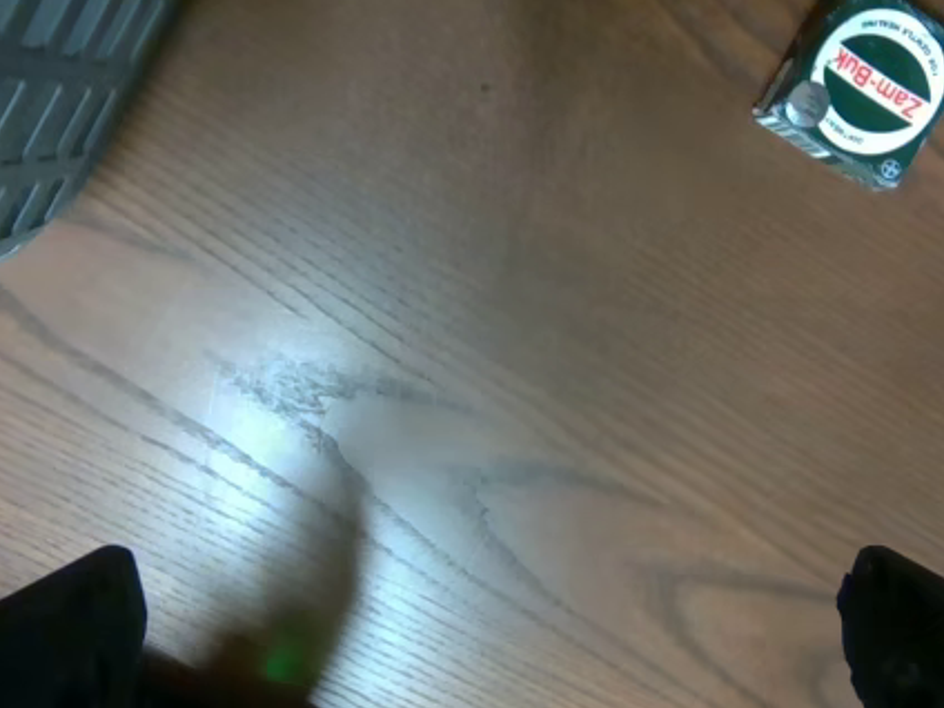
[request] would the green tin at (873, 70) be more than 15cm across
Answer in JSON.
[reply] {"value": false}
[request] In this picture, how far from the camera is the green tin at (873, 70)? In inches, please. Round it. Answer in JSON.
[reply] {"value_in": 11}
